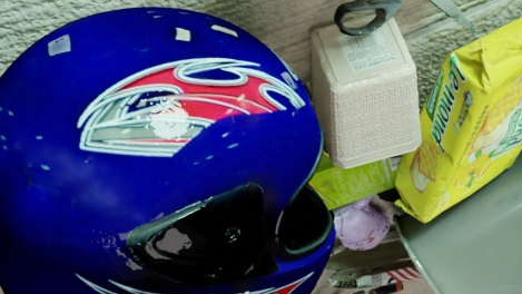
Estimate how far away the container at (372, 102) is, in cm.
93.5
